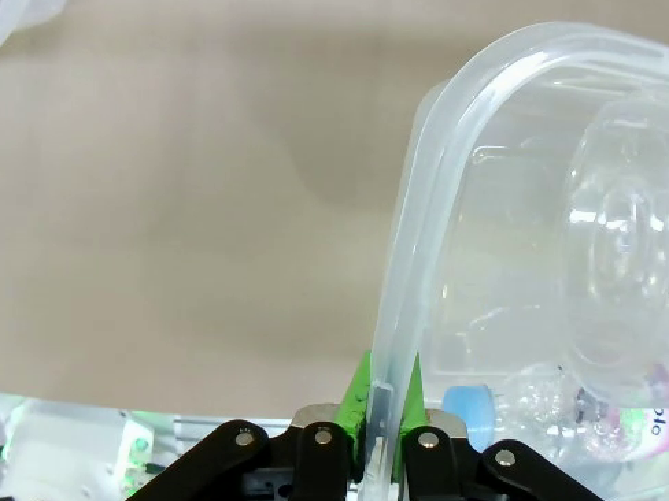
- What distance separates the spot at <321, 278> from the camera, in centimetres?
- ~32.7 cm
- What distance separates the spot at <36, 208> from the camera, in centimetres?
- ~28.5 cm
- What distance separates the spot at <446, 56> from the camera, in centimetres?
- ~27.5 cm
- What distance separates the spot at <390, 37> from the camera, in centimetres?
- ~26.9 cm
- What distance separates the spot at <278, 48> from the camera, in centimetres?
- ~26.5 cm
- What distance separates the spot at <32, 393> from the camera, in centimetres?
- ~34.3 cm
